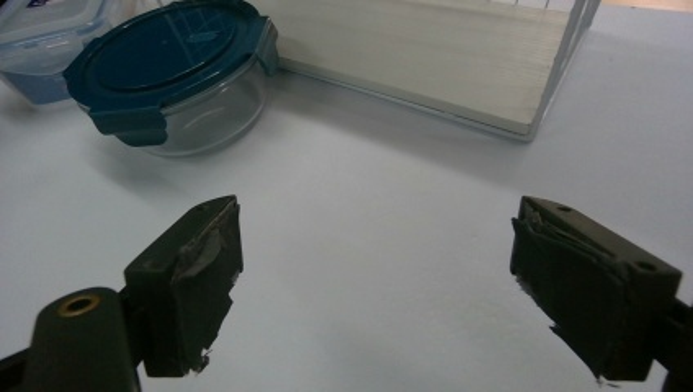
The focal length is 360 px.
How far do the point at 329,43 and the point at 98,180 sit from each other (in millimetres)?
230

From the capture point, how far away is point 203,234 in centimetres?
7.8

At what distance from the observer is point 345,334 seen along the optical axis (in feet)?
0.610

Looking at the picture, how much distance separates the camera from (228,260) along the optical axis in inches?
3.46

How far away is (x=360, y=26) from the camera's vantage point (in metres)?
0.342

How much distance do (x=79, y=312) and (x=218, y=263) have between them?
0.091 feet

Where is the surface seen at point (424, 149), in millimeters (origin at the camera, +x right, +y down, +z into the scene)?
(56, -33, 253)

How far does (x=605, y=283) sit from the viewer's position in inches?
2.60

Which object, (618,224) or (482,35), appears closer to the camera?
(618,224)

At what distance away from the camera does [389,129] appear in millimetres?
269

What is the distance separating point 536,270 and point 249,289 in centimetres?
16.5

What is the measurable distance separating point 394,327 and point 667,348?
0.435 feet

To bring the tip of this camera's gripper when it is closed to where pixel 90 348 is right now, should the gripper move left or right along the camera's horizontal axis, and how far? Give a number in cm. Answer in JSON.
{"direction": "left", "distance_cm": 4.7}

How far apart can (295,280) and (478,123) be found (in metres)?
0.167

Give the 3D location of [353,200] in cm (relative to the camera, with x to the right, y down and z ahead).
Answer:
(0.5, 0.3, 23.6)

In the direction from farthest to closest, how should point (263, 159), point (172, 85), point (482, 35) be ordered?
point (482, 35), point (263, 159), point (172, 85)

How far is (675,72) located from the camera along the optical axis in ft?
0.859

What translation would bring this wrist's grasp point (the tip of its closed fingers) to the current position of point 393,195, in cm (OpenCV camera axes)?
(2.2, -0.7, 12.1)

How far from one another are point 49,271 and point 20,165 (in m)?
0.138

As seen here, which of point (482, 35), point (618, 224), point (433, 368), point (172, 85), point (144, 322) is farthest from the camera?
point (482, 35)

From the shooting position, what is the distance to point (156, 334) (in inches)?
2.63

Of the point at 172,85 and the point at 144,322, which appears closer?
the point at 144,322

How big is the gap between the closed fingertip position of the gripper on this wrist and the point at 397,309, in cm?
9.6

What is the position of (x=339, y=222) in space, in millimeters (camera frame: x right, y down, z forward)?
(-4, 17, 227)

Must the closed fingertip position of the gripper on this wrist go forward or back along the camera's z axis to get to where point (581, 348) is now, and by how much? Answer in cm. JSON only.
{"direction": "back", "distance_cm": 4.0}

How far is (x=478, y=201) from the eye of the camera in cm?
22.1

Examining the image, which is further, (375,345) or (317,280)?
(317,280)
